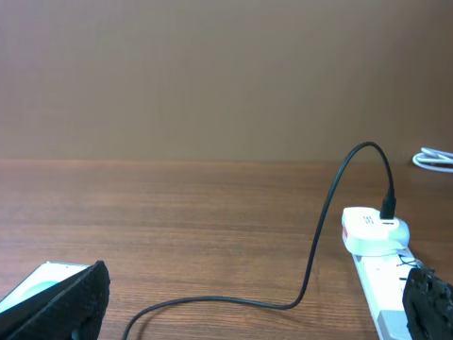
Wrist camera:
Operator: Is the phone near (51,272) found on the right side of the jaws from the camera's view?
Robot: no
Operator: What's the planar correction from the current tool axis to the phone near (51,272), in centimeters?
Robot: 23.6 cm left, 17.9 cm down
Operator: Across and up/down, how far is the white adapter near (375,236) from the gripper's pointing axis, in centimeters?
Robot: 12.9 cm right, 13.6 cm down
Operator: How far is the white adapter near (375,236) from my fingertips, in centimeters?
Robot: 27.8 cm
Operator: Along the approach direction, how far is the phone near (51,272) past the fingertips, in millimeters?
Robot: 192 mm
